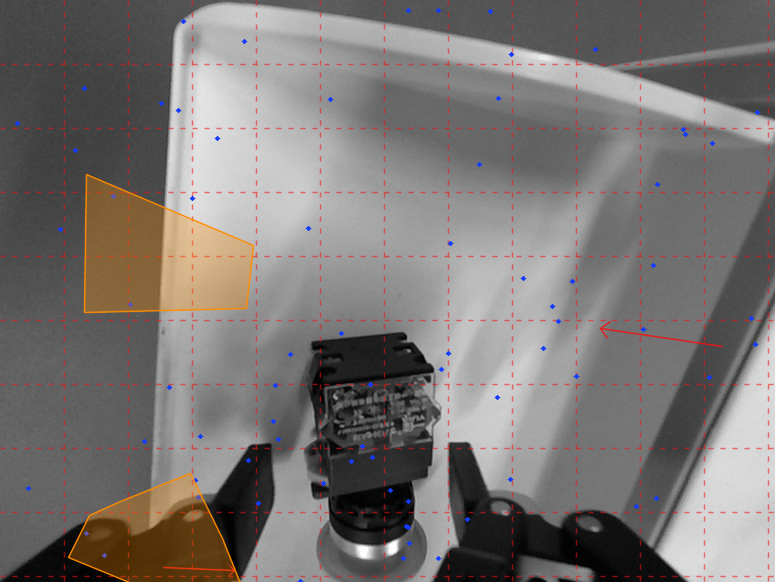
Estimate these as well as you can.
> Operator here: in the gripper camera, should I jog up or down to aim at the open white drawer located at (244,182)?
Up
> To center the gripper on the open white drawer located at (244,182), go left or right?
Left
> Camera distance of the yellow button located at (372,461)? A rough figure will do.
Approx. 6 inches
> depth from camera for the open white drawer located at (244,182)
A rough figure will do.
Approx. 5 inches
